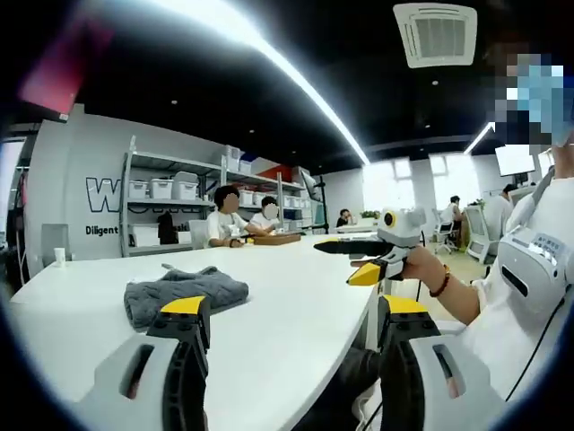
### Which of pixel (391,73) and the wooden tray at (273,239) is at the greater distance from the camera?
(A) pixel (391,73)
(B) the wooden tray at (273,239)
A

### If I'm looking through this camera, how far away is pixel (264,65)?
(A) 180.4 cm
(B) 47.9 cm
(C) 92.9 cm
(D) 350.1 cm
A

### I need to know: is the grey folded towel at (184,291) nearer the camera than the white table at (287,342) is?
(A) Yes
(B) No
B

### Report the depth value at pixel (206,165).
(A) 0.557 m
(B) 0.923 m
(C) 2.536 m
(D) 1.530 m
C

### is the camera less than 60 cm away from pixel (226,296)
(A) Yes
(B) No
A

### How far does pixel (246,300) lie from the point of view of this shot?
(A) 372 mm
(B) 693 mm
A

